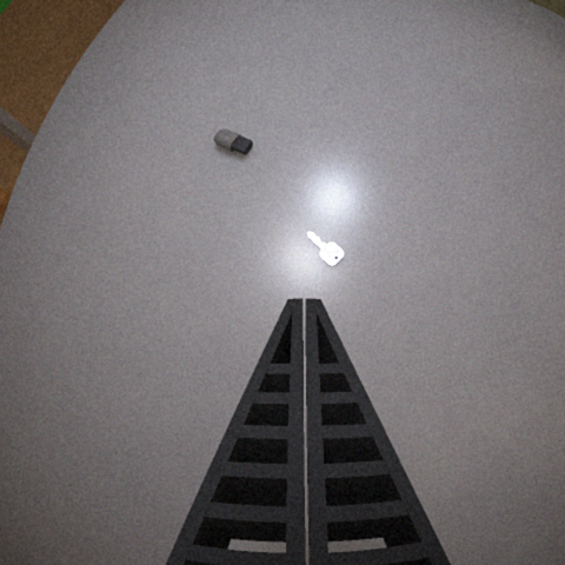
Check whether the end effector's approach axis comes within 2 inches of the key located at (327, 250). Answer: no
Check whether the end effector's approach axis comes within 1.6 inches of the plug located at (233, 141). Answer: no
Estimate the straight-line distance from the gripper tips to the spot at pixel (90, 298). (in inches) Answer: approx. 12.6 inches
